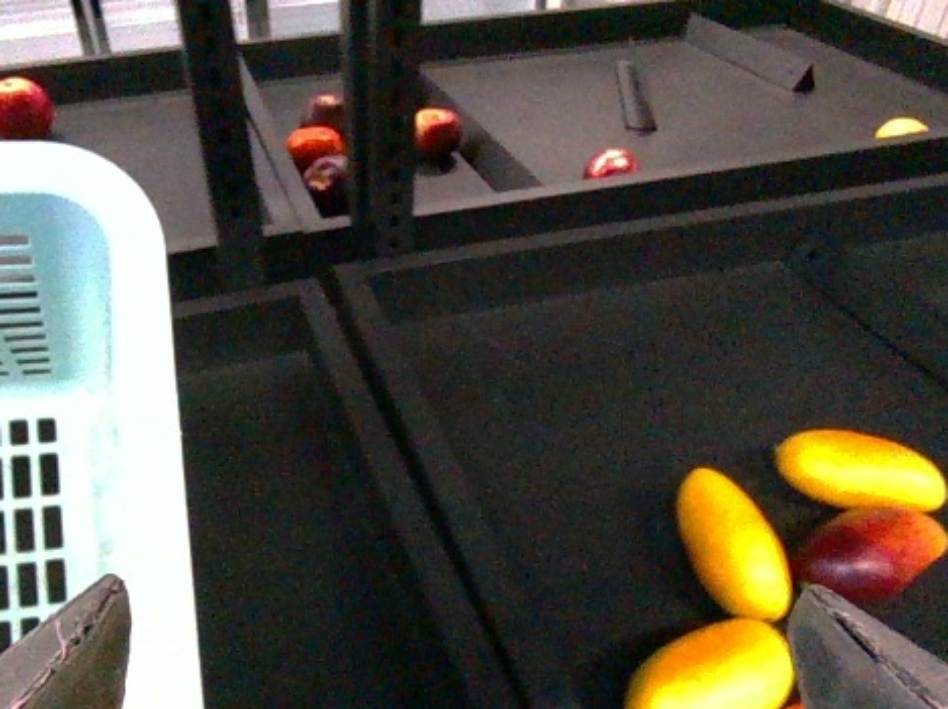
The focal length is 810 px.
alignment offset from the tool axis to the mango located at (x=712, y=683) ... 17.5 cm right, 28.6 cm down
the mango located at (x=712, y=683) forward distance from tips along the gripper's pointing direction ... 25.0 cm
